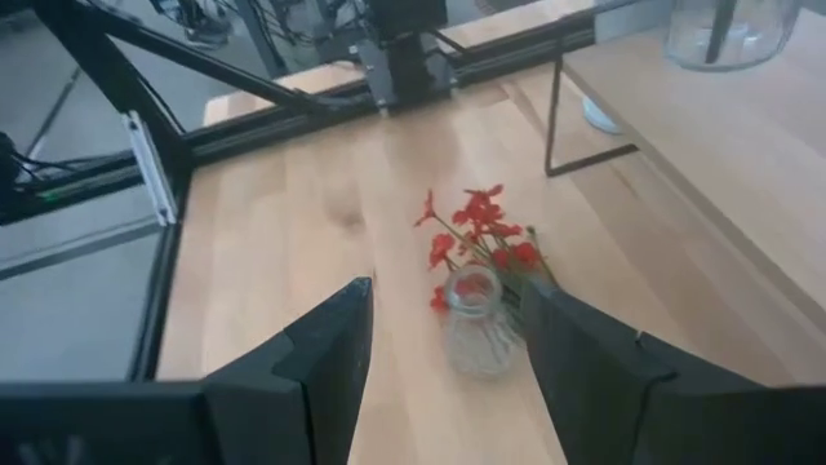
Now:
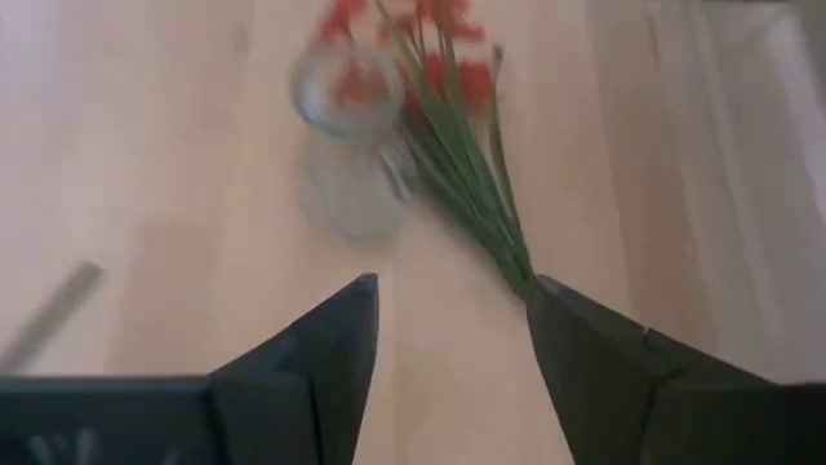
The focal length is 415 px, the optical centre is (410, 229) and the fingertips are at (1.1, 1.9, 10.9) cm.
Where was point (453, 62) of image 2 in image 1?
[508, 248]
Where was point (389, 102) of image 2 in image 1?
[494, 290]
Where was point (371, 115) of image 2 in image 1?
[488, 299]
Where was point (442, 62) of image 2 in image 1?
[502, 251]
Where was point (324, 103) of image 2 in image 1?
[457, 298]
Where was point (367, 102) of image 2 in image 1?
[479, 292]
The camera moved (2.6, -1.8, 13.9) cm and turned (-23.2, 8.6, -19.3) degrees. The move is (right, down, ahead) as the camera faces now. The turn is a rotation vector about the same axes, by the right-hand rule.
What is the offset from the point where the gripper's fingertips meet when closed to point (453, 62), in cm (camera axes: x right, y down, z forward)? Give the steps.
Same point in image 1: (508, 248)
Lens distortion: small
Without the rotation = (508, 248) rotated by (23.2, -8.6, 19.3) degrees = (465, 101)
Parallax in y = 101 - 62 = 39 px
Pixels from centre = 101 - 229 = -128 px
Depth = (focal length × move down - pixels from centre × move ahead) / parallax = (415 × (-1.8) - (-128) × 13.9) / 39 = (-747 - (-1779.2)) / 39 = 1032.2 / 39 = 26.5 cm
Right of the camera = (x - centre x) × depth / focal length = (453 - 410) × 26.5 / 415 = 2.7 cm
Down from the camera = (y - centre y) × depth / focal length = (62 - 229) × 26.5 / 415 = -10.7 cm
From the fingertips = (right, down, depth) - fingertips = (2.7, -10.7, 26.5) - (1.1, 1.9, 10.9) = (1.6, -12.6, 15.6) cm
If I closed now, would that point be between the fingertips? no
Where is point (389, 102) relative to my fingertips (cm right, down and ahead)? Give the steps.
Same point in image 1: (494, 290)
Lens distortion: small
Without the rotation = (494, 290) rotated by (23.2, -8.6, 19.3) degrees = (435, 137)
Parallax in x = 435 - 389 = 46 px
Pixels from centre = 435 - 410 = 25 px
Depth = (focal length × move right - pixels from centre × move ahead) / parallax = (415 × 2.6 - 25 × 13.9) / 46 = (1079 - 347.5) / 46 = 731.5 / 46 = 15.9 cm
Right of the camera = (x - centre x) × depth / focal length = (389 - 410) × 15.9 / 415 = -0.8 cm
Down from the camera = (y - centre y) × depth / focal length = (102 - 229) × 15.9 / 415 = -4.9 cm
From the fingertips = (right, down, depth) - fingertips = (-0.8, -4.9, 15.9) - (1.1, 1.9, 10.9) = (-1.9, -6.8, 5.0) cm
If I closed now, would that point be between the fingertips? no
